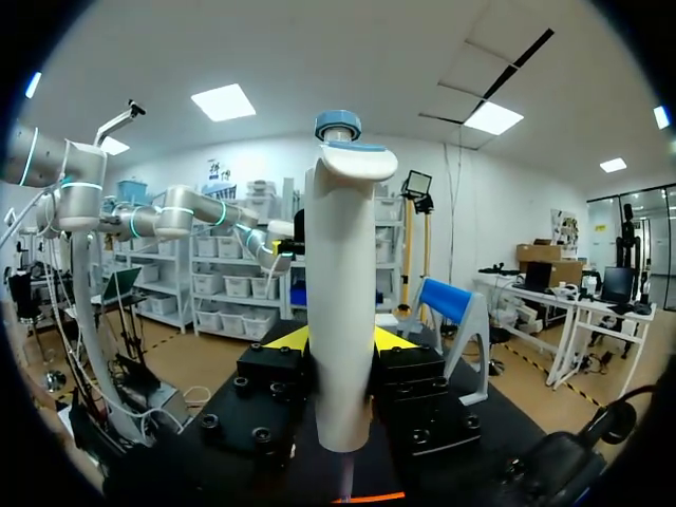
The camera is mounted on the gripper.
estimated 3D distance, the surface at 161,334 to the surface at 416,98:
13.1ft
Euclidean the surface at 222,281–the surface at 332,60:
8.5ft
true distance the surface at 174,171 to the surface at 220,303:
7.3ft
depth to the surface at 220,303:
7.9ft
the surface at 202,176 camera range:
8.7ft
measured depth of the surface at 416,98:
6.0ft
